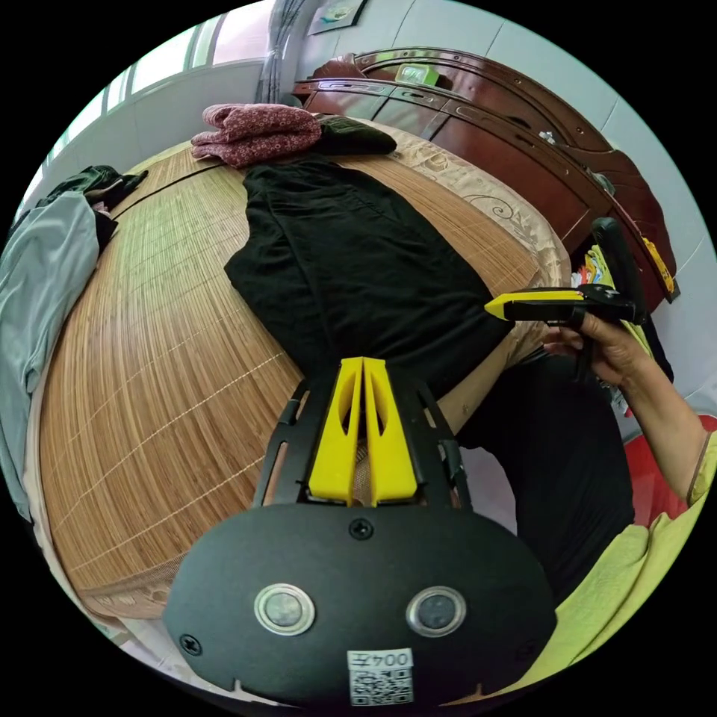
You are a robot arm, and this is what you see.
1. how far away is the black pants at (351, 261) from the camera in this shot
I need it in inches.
9.9 inches
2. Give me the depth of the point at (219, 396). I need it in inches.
7.0 inches
